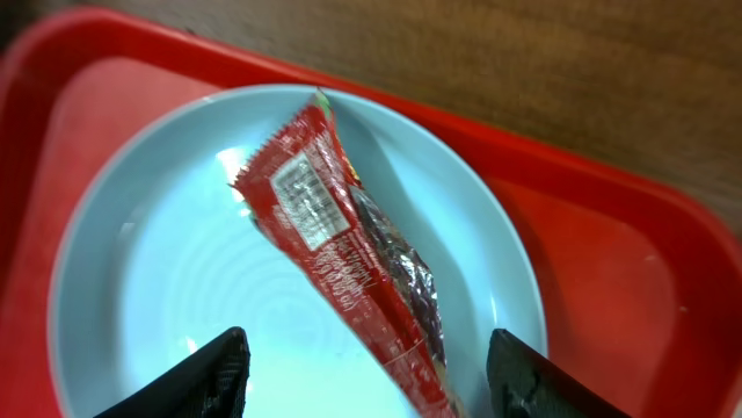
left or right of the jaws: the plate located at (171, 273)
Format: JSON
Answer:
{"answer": "left"}
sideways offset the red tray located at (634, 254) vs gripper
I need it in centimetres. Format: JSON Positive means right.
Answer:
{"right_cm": 9.7}
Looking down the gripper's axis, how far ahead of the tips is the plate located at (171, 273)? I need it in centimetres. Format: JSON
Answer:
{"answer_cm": 6.1}
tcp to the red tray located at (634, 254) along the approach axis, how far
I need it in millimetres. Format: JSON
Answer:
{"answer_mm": 46}
